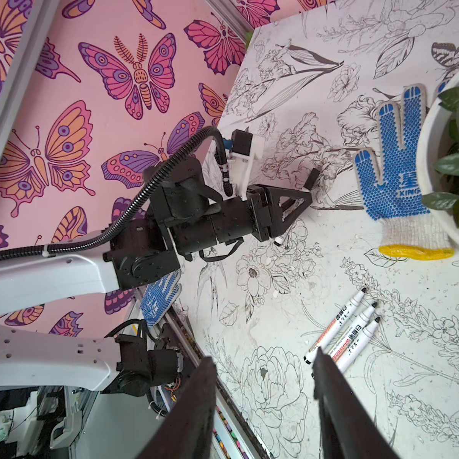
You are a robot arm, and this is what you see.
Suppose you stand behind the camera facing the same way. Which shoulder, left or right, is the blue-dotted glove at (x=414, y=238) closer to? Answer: right
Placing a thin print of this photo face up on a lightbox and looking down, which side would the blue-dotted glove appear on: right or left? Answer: right
